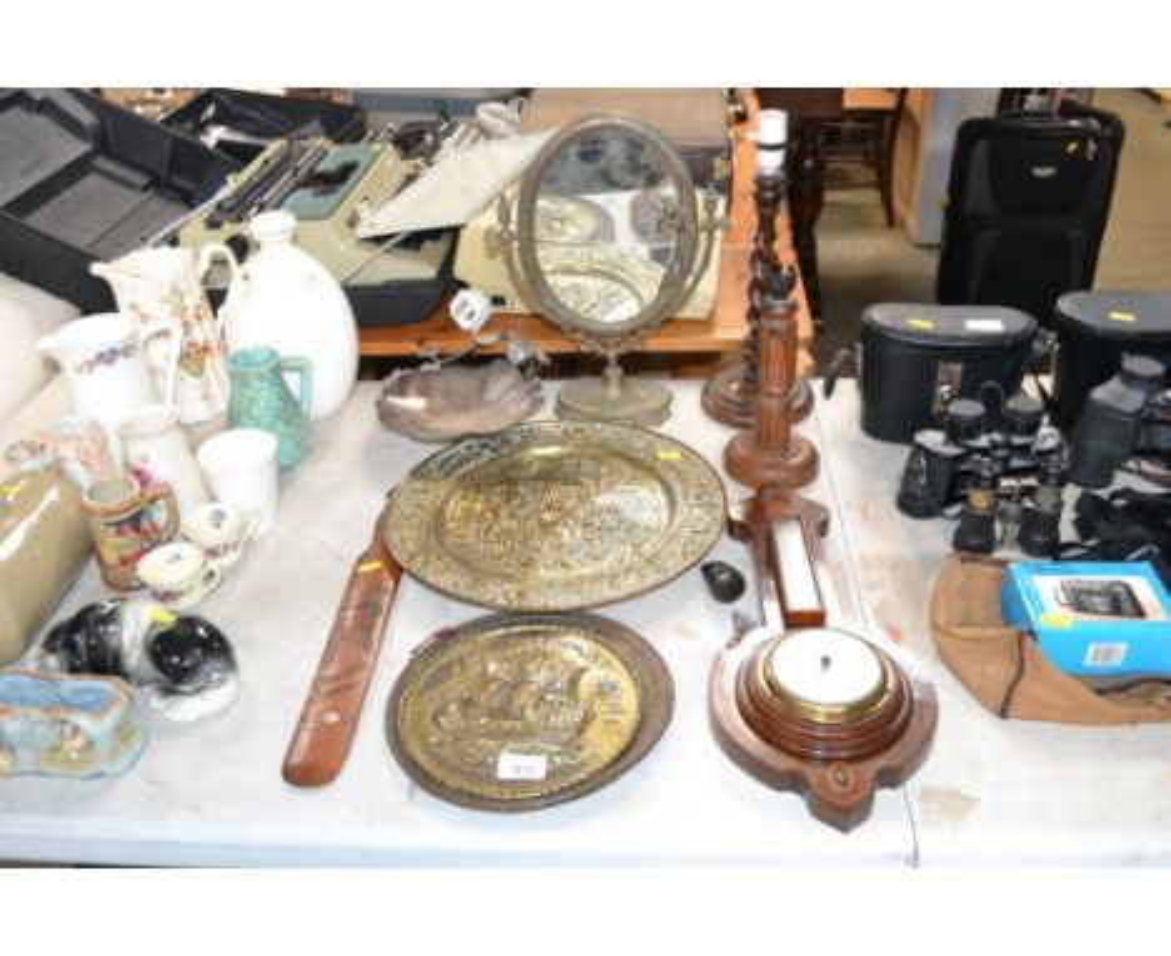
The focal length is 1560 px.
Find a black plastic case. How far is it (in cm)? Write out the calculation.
Pixel: (1027, 206)
Edge pixels: (977, 301), (1082, 106)
Span in pixels = √((1082 - 977)² + (301 - 106)²) = 221 px
True span ≈ 42.0 cm
Distance = focal length × true span / span in pixels = 1560 × 42.0 / 221 = 296.5 cm
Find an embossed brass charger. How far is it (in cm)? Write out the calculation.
Pixel: (556, 516)
Edge pixels: (381, 529), (724, 501)
Span in pixels = √((724 - 381)² + (529 - 501)²) = 344 px
True span ≈ 36.8 cm
Distance = focal length × true span / span in pixels = 1560 × 36.8 / 344 = 166.9 cm
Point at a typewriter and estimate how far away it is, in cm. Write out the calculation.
Pixel: (329, 208)
Edge pixels: (183, 223), (451, 233)
Span in pixels = √((451 - 183)² + (233 - 223)²) = 268 px
True span ≈ 35.7 cm
Distance = focal length × true span / span in pixels = 1560 × 35.7 / 268 = 207.8 cm
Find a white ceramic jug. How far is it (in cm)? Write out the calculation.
Pixel: (291, 309)
Edge pixels: (248, 226), (344, 401)
Span in pixels = √((344 - 248)² + (401 - 226)²) = 200 px
True span ≈ 23.0 cm
Distance = focal length × true span / span in pixels = 1560 × 23.0 / 200 = 179.4 cm
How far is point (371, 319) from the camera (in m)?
2.073
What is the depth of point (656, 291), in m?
1.793
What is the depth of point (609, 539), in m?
1.641
